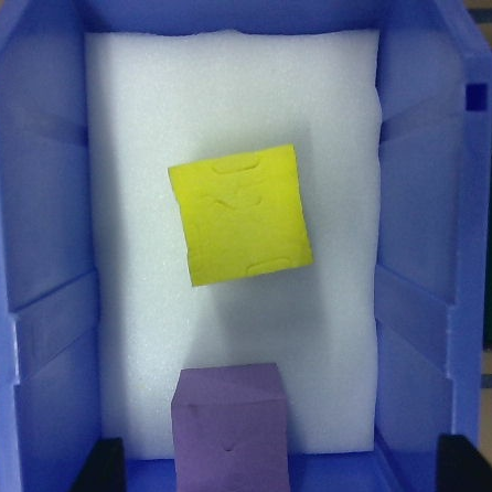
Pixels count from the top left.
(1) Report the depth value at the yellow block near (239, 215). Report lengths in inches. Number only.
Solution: 10
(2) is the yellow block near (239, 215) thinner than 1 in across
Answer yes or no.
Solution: No
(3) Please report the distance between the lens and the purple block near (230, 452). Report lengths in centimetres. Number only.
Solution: 26
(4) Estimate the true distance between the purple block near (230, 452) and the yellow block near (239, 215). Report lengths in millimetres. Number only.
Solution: 120
